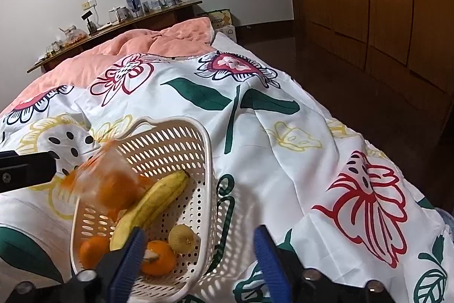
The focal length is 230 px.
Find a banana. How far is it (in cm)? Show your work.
Location: (167, 188)
Edges: (139, 201), (155, 218)
Size in pixels = √((155 − 139)² + (218 − 201)²) = 23 px
Actual size ≈ 2.4 cm
Depth = focal length × actual size ÷ size in pixels = 230 × 2.4 ÷ 23 = 24.0 cm
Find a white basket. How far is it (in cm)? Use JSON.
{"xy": [169, 144], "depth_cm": 24.0}
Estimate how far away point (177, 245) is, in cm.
21.3
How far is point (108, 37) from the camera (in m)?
2.045
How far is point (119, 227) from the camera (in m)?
0.213
